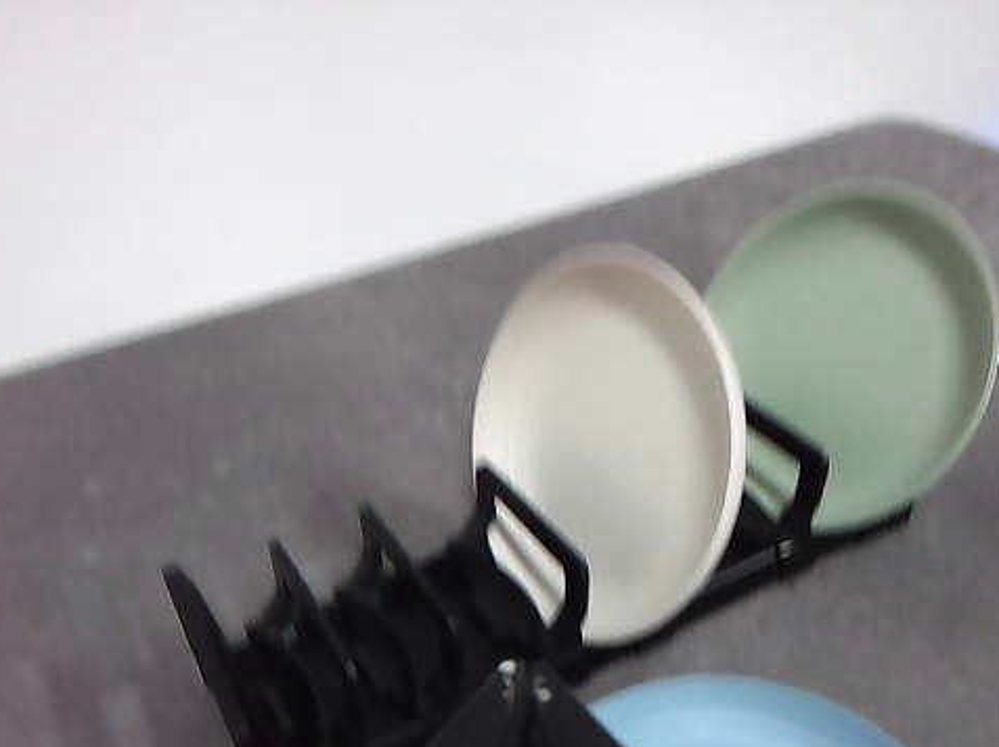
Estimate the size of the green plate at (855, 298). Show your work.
True span ≈ 14.4 cm
Opposite edges: (756, 400), (994, 281)
Apparent span = √((994 - 756)² + (400 - 281)²) = 266 px
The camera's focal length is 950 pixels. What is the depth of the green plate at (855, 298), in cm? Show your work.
Depth = focal length × true span / apparent span = 950 × 14.4 / 266 = 51.4 cm
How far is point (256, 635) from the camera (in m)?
0.490
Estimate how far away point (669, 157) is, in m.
1.001
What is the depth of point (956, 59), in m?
1.136
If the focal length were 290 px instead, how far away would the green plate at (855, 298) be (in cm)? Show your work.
Depth = focal length × true span / apparent span = 290 × 14.4 / 266 = 15.7 cm
